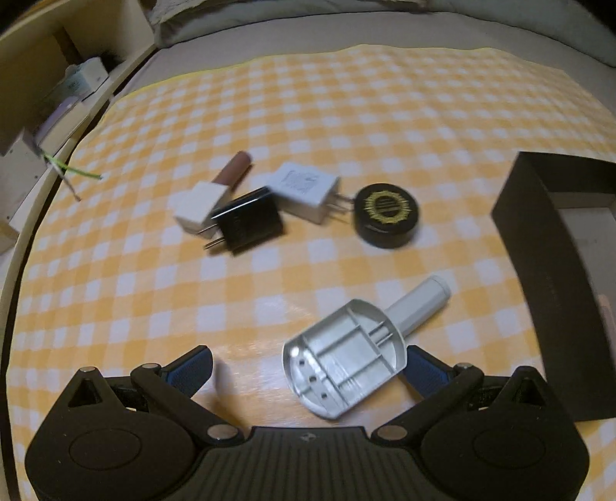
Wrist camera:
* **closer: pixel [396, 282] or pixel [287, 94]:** Pixel [396, 282].
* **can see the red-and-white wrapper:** No.
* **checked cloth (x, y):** [346, 115]
